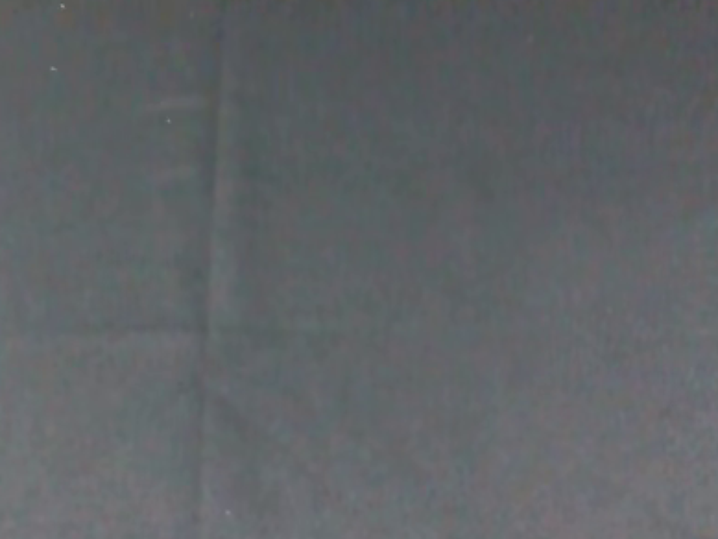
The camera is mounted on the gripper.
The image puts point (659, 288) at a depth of 16.4 inches.
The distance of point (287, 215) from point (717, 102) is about 7.2 inches.
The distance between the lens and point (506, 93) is 18.5 inches.
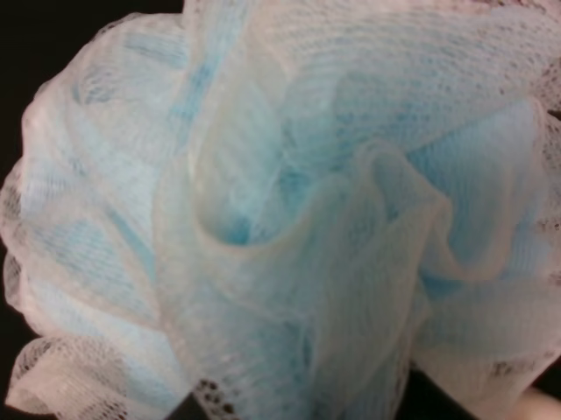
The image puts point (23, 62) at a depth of 10.8 inches.
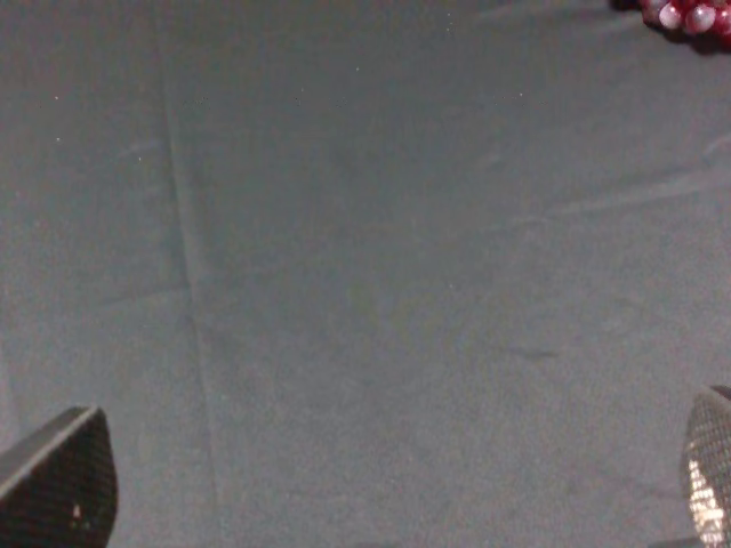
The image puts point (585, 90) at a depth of 18.5 inches.
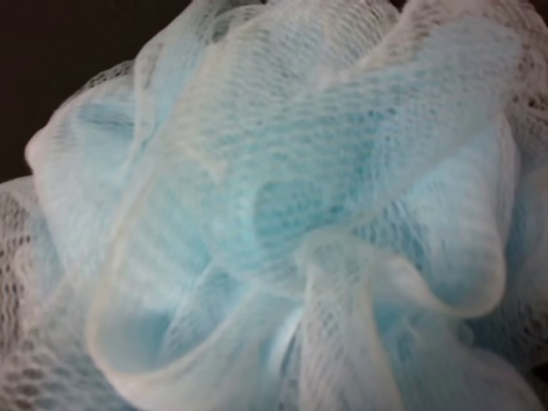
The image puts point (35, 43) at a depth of 6.4 inches.
